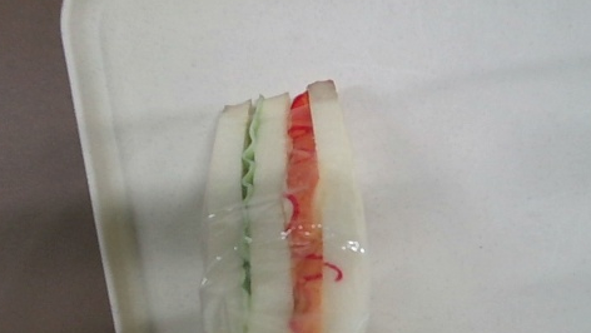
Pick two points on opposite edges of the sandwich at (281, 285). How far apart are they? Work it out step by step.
Physical size ≈ 4.7 cm
Endpoints: (202, 285), (368, 285)
Apparent size = 368 − 202 = 166 px
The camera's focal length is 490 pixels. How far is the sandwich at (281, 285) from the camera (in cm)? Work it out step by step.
Distance = focal length × physical size ÷ apparent size = 490 × 4.7 ÷ 166 = 13.9 cm
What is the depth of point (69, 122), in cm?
20.9
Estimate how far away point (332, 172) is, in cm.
15.7
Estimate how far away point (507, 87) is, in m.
0.21
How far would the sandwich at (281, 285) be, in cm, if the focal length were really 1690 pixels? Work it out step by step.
Distance = focal length × physical size ÷ apparent size = 1690 × 4.7 ÷ 166 = 47.8 cm
